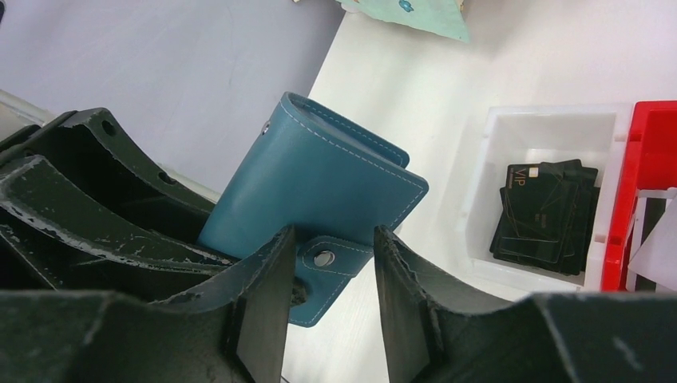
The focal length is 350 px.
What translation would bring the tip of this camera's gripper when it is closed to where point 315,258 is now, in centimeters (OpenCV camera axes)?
(-0.8, 1.2, 0.0)

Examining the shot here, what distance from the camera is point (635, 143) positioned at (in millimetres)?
277

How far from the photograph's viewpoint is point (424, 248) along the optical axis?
1.437 feet

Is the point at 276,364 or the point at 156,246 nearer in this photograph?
the point at 276,364

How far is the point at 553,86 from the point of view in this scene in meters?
0.415

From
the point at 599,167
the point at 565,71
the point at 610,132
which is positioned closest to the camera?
the point at 610,132

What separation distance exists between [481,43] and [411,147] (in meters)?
0.183

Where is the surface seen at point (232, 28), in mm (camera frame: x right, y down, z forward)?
(-184, -291, 607)

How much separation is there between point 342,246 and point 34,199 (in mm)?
107

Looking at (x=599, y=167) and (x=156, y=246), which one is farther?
(x=599, y=167)

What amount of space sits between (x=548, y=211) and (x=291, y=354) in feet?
1.262

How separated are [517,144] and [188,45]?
51.4cm

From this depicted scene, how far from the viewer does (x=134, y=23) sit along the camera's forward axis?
49.9 centimetres

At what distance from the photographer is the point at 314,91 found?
70.2cm

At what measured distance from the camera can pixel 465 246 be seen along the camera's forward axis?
0.346m

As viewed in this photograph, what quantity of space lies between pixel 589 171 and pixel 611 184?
7.9 cm

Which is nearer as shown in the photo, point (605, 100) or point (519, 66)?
point (605, 100)

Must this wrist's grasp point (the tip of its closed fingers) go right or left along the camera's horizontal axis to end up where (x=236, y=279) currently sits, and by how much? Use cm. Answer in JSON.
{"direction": "left", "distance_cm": 2.4}

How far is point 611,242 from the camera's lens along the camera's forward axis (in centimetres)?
26.4

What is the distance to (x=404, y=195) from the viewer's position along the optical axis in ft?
0.469

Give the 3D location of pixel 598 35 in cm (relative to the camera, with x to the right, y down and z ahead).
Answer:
(31.0, -18.7, 40.6)

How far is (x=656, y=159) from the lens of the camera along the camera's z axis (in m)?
0.310

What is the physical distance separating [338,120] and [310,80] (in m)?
0.646

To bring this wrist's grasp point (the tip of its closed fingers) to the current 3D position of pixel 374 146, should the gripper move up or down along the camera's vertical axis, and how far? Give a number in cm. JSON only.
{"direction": "up", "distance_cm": 3.8}

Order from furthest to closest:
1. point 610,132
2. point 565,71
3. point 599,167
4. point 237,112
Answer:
1. point 237,112
2. point 565,71
3. point 599,167
4. point 610,132

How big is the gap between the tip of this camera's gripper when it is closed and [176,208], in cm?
7.4

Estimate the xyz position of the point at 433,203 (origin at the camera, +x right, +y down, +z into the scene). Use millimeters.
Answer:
(127, 14, 454)
